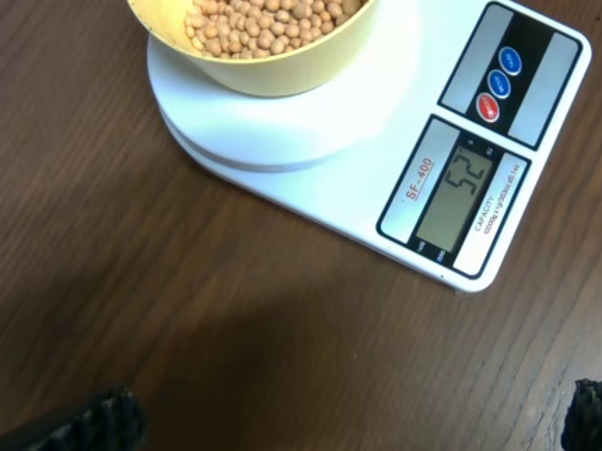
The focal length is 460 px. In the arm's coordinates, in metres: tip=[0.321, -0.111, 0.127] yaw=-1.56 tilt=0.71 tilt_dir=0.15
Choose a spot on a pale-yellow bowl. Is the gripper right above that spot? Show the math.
Pale-yellow bowl: pixel (284, 63)
Spot straight below the gripper: (386, 387)
Offset right in the image ≈ -0.036 m
Offset up in the image ≈ 0.124 m
Image right, in the arm's axes = (cos(yaw), sin(yaw)) = (cos(-1.56), sin(-1.56)) = (0.011, -1.000)
Image up, in the arm's axes = (-sin(yaw), cos(yaw)) = (1.000, 0.011)
Move = offset right × image right + offset up × image up = -0.036 × (0.011, -1.000) + 0.124 × (1.000, 0.011) = (0.124, 0.037) m
Target = tip + move = (0.321, -0.111) + (0.124, 0.037) = (0.445, -0.074) m
Distance to move = √(0.124² + 0.037²) = 0.129 m
Lined up (within 0.02 m)? 0.129 ≥ 0.02, so no
